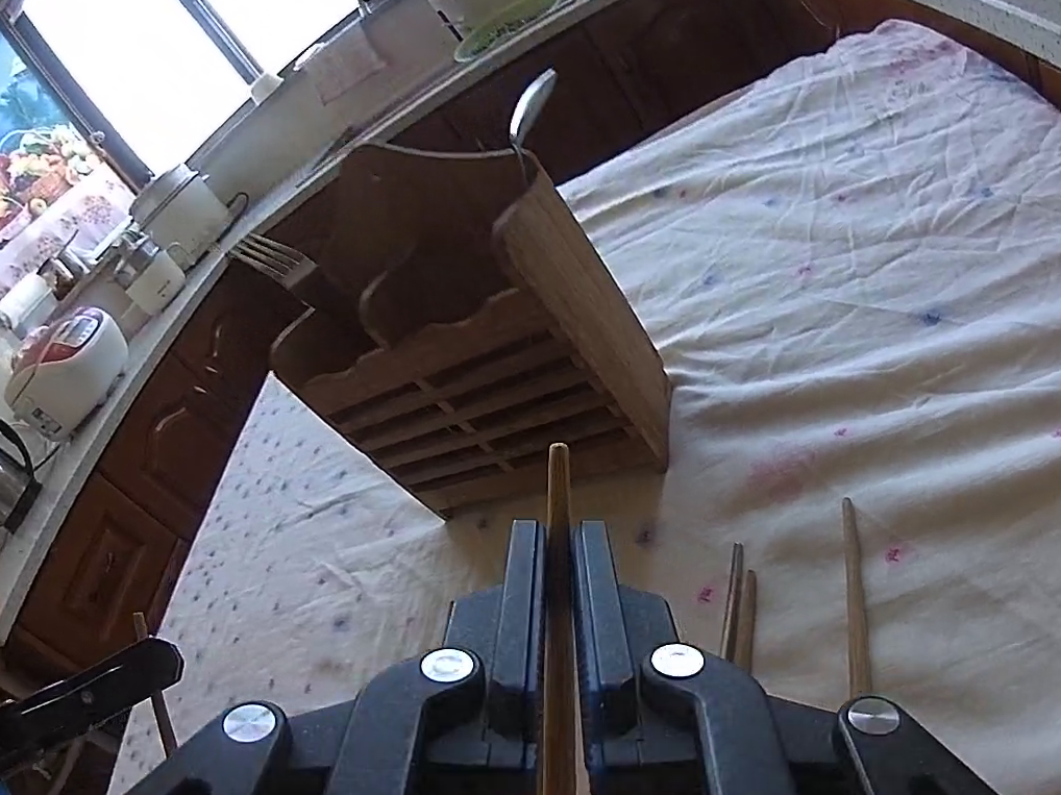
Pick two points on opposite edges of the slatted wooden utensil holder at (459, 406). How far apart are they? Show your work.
Real size ~ 17.5 cm
Opposite edges: (421, 152), (496, 498)
Size in pixels = sqrt((496 - 421)**2 + (498 - 152)**2) = 354 px
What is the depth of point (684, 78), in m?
1.21
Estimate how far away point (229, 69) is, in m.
1.88
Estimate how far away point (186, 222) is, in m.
1.72
